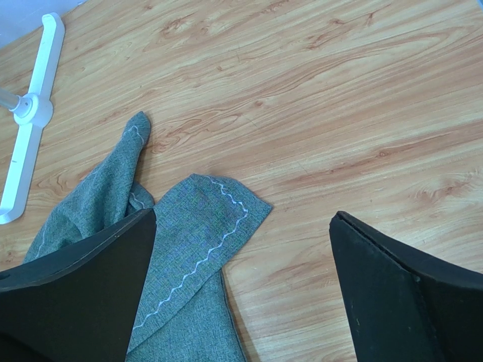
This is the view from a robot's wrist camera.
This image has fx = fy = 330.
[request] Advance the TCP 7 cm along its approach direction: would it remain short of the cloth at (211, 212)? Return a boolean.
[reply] True
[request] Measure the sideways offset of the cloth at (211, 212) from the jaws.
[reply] 3.5 cm to the left.
